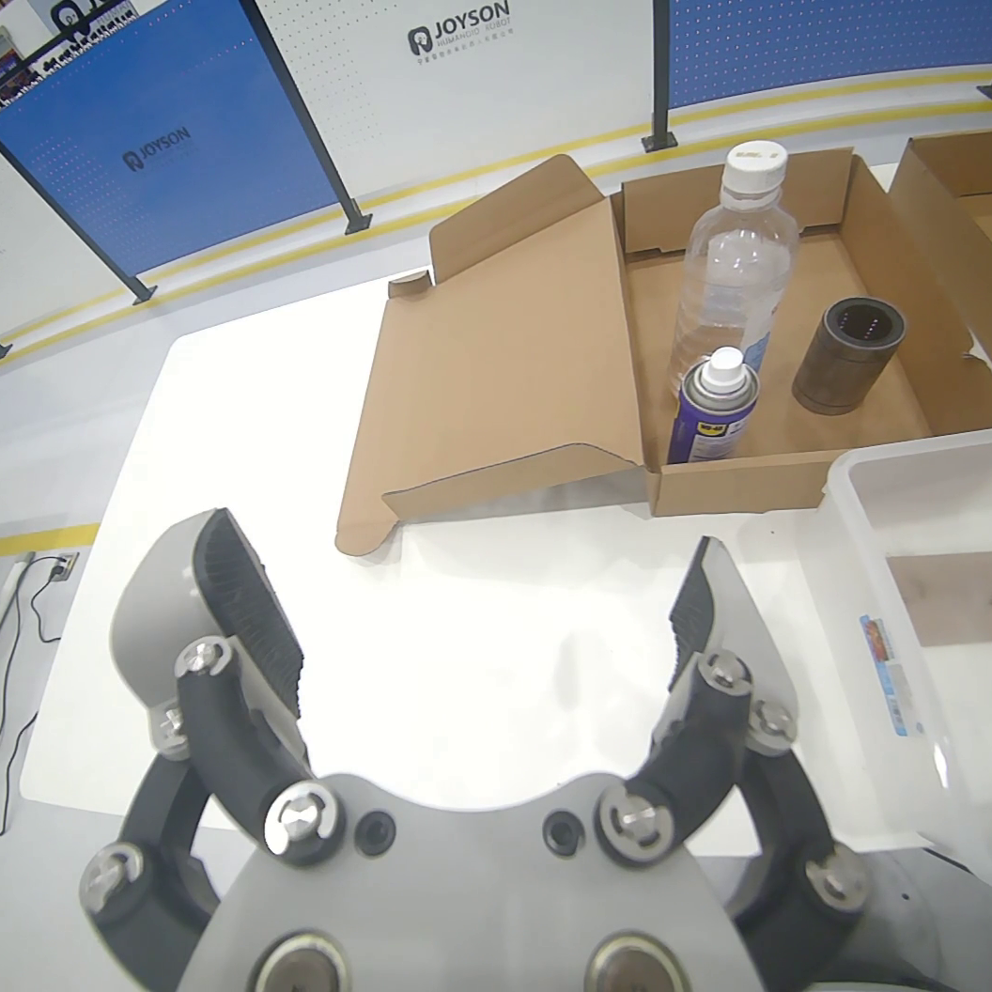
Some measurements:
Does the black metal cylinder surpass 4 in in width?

no

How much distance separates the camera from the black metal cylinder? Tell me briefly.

11.8 in, roughly.

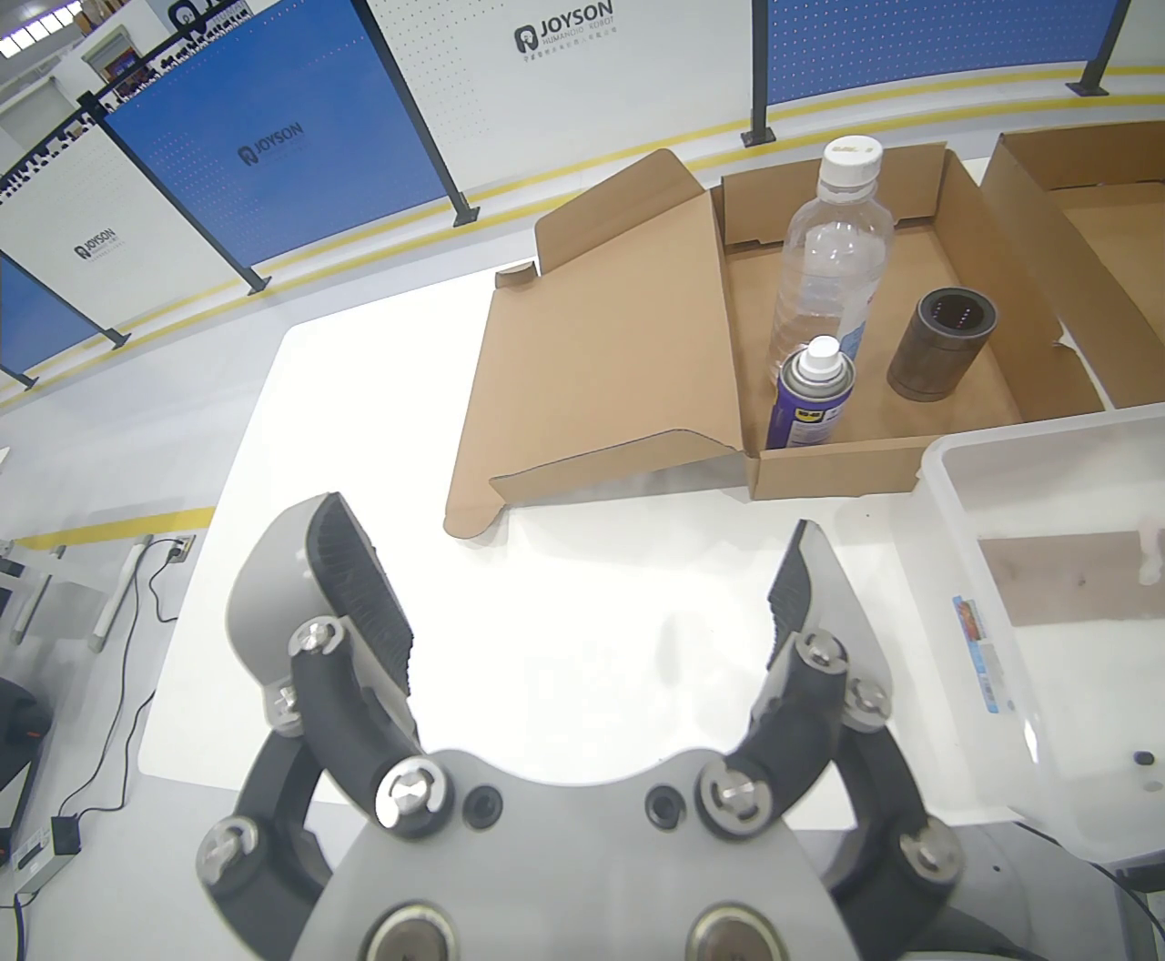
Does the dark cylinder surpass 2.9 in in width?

no

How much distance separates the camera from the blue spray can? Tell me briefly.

10.3 in, roughly.

